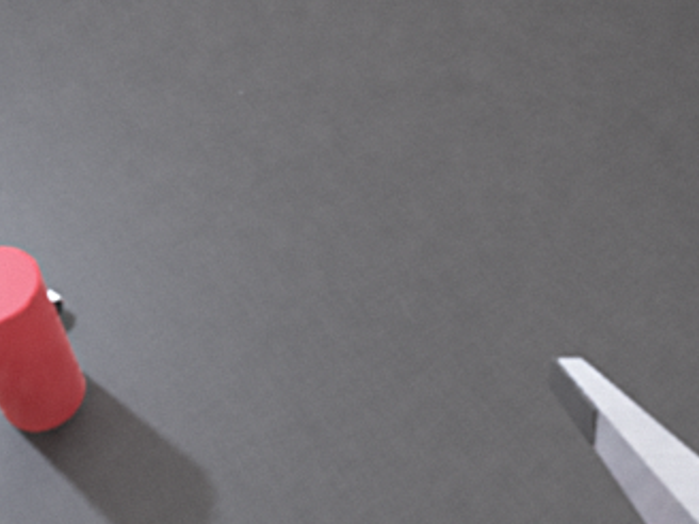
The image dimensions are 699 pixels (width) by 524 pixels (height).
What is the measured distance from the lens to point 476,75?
40.8cm

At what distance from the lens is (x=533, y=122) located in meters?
0.387

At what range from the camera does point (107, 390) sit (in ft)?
0.950

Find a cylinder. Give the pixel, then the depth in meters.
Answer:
(13, 337), 0.235 meters

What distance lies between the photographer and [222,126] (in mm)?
378

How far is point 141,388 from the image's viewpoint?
0.291 m

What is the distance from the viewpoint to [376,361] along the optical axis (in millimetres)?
302

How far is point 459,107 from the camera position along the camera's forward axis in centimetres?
39.2
